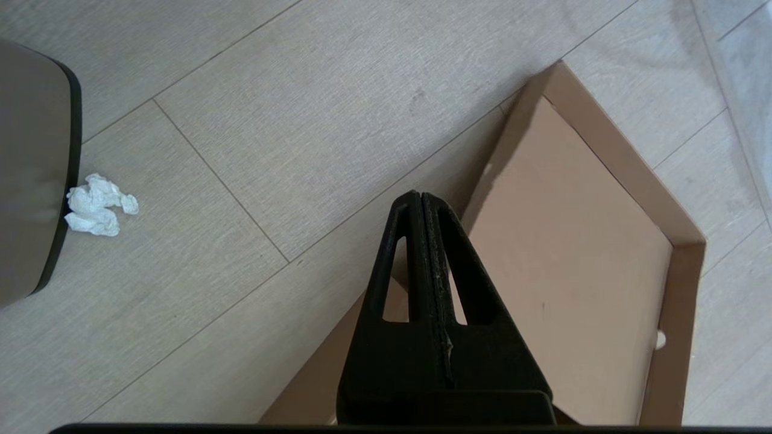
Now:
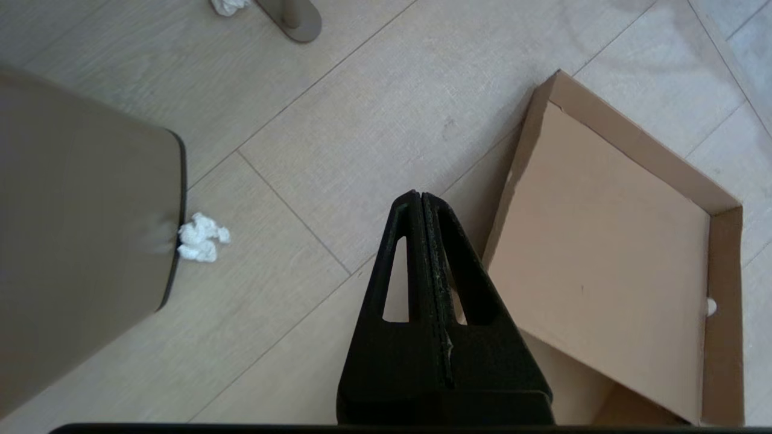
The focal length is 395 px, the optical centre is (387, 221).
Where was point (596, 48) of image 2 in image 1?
[589, 30]
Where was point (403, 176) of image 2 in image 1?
[360, 152]
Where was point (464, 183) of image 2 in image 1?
[429, 167]
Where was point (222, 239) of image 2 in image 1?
[127, 209]
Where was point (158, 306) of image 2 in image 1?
[35, 287]
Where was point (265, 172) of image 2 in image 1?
[188, 131]
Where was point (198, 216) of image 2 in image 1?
[94, 177]
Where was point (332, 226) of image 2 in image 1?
[270, 204]
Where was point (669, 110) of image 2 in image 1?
[652, 109]
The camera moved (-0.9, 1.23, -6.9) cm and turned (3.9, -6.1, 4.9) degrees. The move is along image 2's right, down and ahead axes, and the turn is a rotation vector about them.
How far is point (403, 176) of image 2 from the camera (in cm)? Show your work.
In image 1: (360, 152)
Lens distortion: small
With the camera's turn undone = (360, 152) rotated by (-3.9, 6.1, -4.9) degrees = (398, 180)
Parallax in x = 398 - 403 = -5 px, too small to triangulate
Estimated depth ≈ 49.4 cm
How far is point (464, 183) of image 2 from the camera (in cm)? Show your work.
In image 1: (429, 167)
Lens distortion: small
With the camera's turn undone = (429, 167) rotated by (-3.9, 6.1, -4.9) degrees = (468, 188)
Parallax in y = 188 - 183 = 5 px, too small to triangulate
Estimated depth ≈ 51.0 cm
